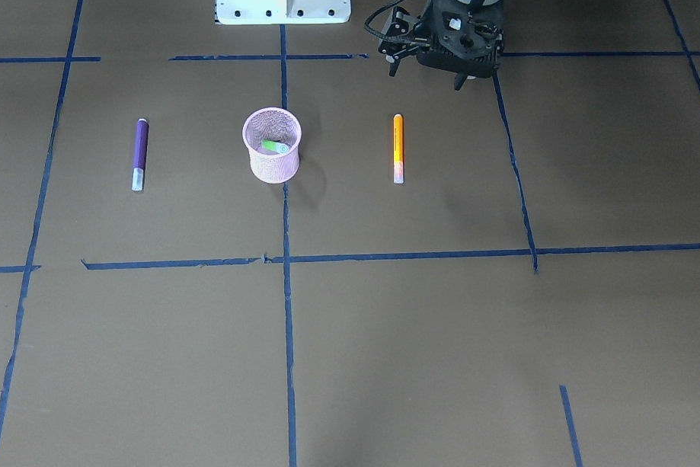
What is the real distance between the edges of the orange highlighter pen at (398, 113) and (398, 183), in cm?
13.3
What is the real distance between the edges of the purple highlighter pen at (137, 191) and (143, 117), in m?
0.135
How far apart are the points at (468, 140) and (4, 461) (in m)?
0.857
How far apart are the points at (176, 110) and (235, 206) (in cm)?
21.7
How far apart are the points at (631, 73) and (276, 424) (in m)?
0.910
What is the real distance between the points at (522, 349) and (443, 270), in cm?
16.3
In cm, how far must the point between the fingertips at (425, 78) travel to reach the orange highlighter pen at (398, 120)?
22.1
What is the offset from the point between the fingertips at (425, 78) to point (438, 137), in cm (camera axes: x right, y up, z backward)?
6.5, -5.7, -21.5
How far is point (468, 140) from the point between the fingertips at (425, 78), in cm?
25.7
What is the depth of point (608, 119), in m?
0.970
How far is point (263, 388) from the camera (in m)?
0.755
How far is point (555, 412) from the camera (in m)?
0.755
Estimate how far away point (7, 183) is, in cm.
86.6
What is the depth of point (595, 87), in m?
1.007
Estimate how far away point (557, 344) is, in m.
0.801
